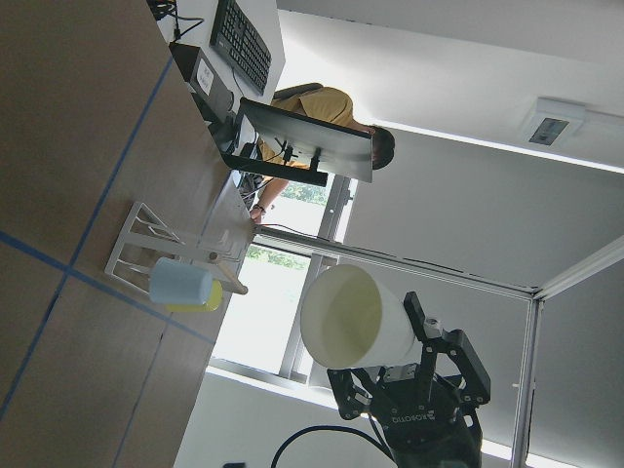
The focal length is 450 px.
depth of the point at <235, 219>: 1.31 metres
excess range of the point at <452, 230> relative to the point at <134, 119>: 1.98 metres
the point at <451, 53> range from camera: 2.24 metres
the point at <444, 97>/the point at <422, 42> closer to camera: the point at <422, 42>
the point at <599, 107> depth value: 2.32 metres
